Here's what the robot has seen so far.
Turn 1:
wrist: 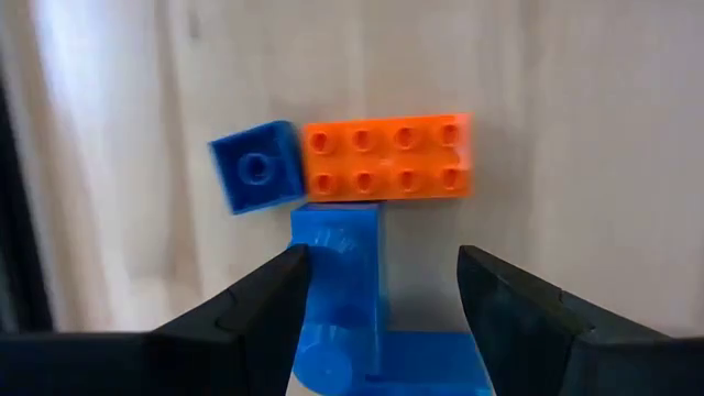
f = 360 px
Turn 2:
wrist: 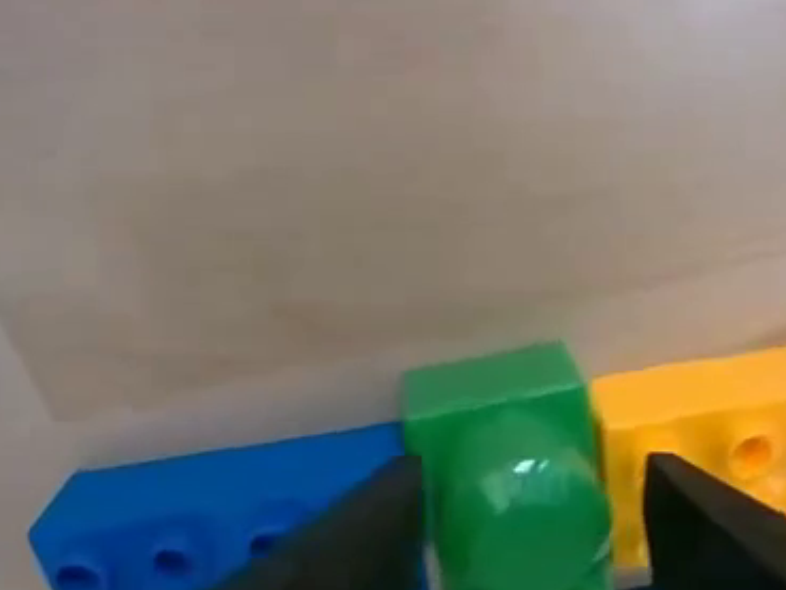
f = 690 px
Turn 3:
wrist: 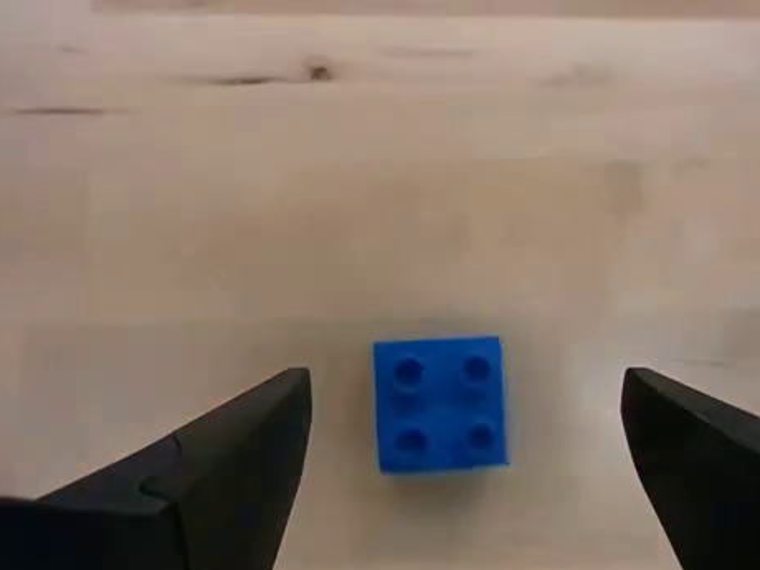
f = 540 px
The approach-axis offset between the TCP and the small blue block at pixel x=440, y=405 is 0.014 metres.
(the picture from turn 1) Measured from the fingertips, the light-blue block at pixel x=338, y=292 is 0.018 metres away.
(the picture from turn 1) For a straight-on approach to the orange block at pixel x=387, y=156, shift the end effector 0.002 metres to the right and 0.027 metres up.
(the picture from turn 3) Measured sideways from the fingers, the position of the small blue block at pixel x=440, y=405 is 0.006 metres to the left.
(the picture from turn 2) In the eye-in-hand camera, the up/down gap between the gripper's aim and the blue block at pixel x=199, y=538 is 0.007 metres down.
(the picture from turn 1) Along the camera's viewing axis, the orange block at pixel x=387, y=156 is 0.127 metres out.
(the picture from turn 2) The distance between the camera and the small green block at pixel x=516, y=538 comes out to 0.096 metres.
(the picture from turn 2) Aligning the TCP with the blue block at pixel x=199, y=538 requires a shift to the left.
